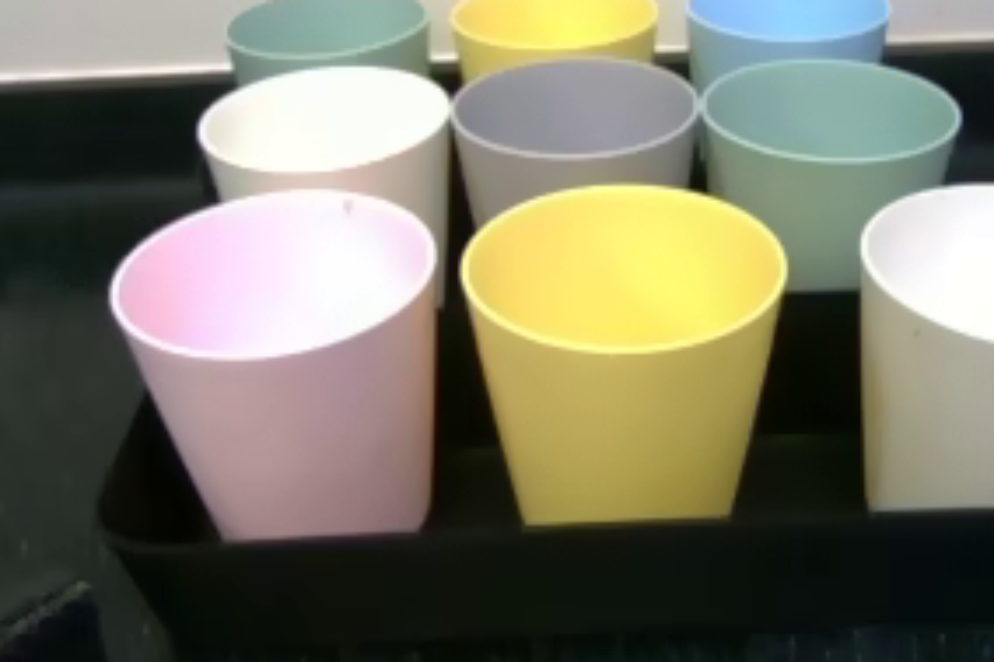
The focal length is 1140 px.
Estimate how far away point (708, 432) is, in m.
0.26
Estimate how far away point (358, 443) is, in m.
0.26
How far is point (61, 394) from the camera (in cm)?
38.8
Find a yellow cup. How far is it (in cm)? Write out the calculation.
Position in the image: (621, 274)
Edges: (620, 186), (635, 514)
Size in the image = √((635 - 620)² + (514 - 186)²) = 328 px
Actual size ≈ 8.5 cm
Depth = focal length · actual size / size in the image = 1140 · 8.5 / 328 = 29.5 cm
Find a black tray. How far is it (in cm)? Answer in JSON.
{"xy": [813, 562], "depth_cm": 26.7}
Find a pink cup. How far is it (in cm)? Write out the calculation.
Position in the image: (271, 292)
Edges: (273, 194), (273, 537)
Size in the image = 537 - 194 = 343 px
Actual size ≈ 8.7 cm
Depth = focal length · actual size / size in the image = 1140 · 8.7 / 343 = 28.9 cm
